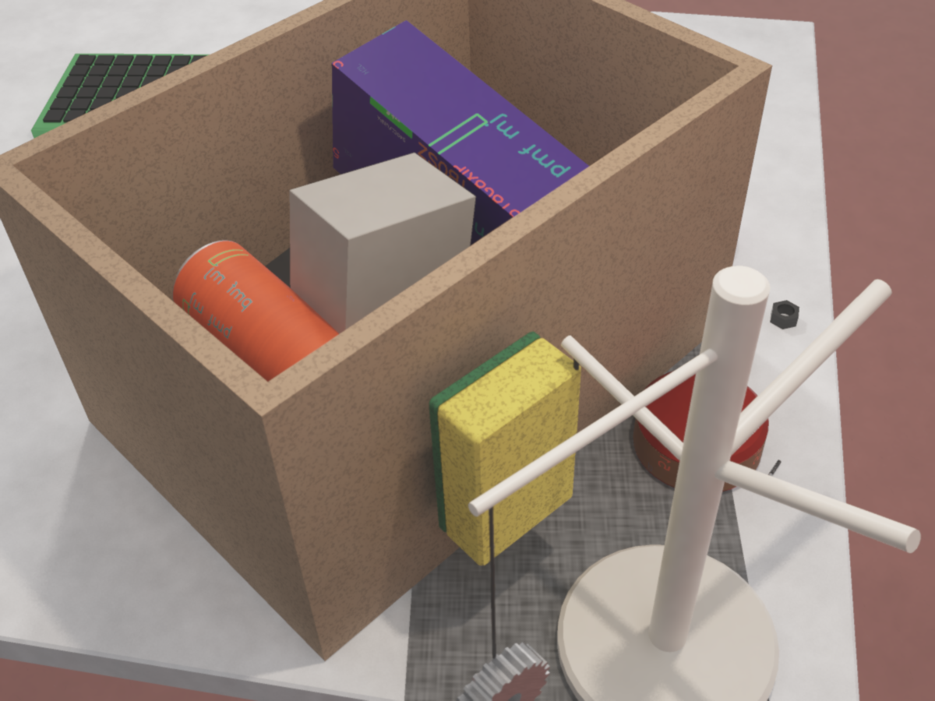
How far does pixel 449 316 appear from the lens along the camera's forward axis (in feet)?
1.750

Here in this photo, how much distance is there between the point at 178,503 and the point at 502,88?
38.6 cm

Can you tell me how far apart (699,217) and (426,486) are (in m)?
0.244

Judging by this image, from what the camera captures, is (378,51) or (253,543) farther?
(378,51)

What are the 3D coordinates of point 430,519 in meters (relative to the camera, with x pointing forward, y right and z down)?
(0.629, -0.022, 0.098)

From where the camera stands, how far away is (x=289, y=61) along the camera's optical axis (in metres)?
0.702

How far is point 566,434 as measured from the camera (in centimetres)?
57.7

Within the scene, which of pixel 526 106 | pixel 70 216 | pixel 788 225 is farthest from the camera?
pixel 788 225

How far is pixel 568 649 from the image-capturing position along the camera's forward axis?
612 mm

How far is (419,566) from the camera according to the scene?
0.651 m

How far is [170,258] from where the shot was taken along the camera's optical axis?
2.348 feet

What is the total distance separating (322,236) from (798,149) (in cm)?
54.2

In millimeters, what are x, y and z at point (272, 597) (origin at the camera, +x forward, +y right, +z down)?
(636, -115, 145)

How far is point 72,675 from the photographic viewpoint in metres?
1.624

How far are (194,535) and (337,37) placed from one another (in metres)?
0.339

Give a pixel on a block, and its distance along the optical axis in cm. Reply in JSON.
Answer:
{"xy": [374, 235], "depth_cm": 56.4}

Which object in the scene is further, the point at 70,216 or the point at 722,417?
the point at 70,216

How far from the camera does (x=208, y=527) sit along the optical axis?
661mm
